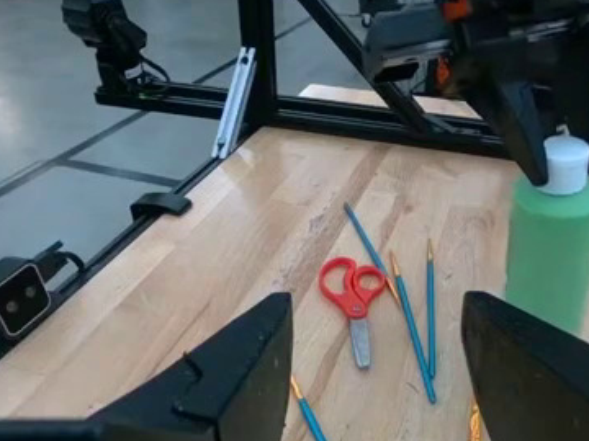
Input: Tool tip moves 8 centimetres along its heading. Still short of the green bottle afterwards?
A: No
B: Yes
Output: B
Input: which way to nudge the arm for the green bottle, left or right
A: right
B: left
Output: A
